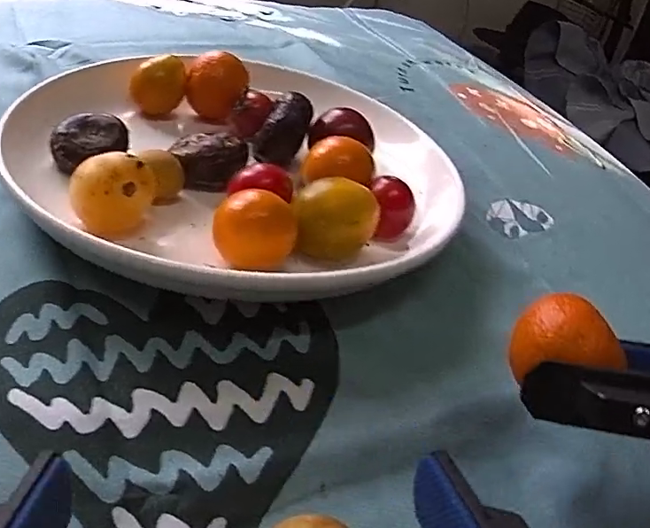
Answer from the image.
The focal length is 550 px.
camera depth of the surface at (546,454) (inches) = 8.1
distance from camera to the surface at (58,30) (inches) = 16.6
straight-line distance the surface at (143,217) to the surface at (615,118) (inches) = 42.4
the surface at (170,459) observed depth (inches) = 6.5
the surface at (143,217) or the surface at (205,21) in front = surface at (143,217)
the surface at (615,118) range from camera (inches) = 39.4
